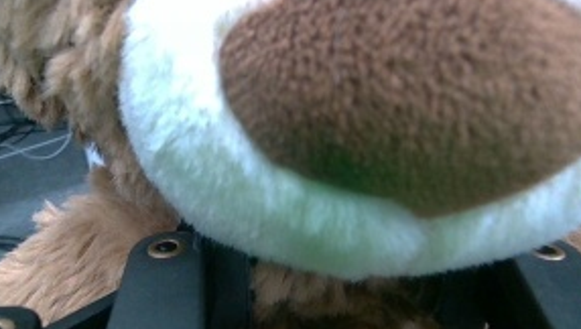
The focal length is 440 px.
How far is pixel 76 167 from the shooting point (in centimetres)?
178.1

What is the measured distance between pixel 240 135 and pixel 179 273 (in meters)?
0.03

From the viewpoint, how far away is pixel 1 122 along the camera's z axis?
6.555 feet

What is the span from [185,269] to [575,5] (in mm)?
62

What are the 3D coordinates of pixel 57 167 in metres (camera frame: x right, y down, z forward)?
(-0.938, 0.012, 1.775)

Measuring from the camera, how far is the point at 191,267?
70 mm

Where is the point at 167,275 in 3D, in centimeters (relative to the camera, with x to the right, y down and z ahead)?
(-1.9, 1.7, 6.8)

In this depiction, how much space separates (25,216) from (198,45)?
1.76 metres

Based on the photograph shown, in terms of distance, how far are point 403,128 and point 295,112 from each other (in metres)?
0.01

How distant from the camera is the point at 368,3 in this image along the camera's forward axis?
0.05 m

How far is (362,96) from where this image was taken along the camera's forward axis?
4.7cm

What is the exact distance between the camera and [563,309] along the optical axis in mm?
59

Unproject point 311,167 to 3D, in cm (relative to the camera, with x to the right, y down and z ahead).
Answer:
(0.2, 0.0, 5.2)

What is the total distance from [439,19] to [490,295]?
0.165 ft

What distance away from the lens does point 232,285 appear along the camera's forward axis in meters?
0.08

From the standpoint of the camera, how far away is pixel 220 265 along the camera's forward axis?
0.254ft

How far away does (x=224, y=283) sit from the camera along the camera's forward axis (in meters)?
0.08

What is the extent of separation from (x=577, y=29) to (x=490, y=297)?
0.05 metres
